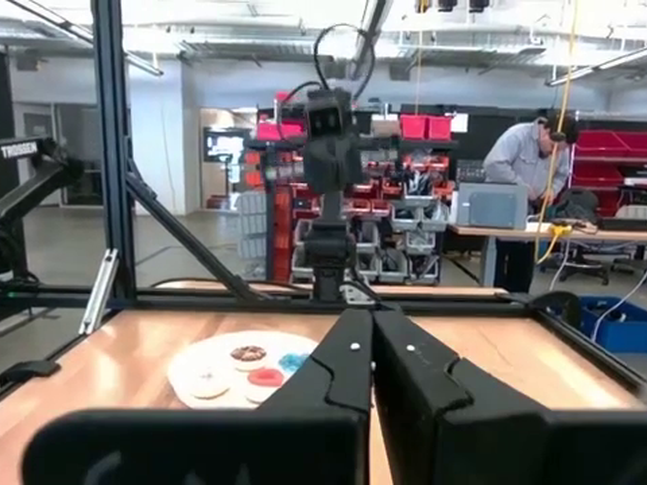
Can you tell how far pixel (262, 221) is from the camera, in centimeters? 260
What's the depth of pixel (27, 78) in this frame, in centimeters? 500
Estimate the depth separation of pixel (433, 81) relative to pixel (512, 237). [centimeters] 288
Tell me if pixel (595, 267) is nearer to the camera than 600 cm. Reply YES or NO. YES
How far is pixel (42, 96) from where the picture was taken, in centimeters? 502
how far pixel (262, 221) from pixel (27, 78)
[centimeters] 428
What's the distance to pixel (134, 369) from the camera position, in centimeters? 56
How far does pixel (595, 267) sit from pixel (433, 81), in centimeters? 265
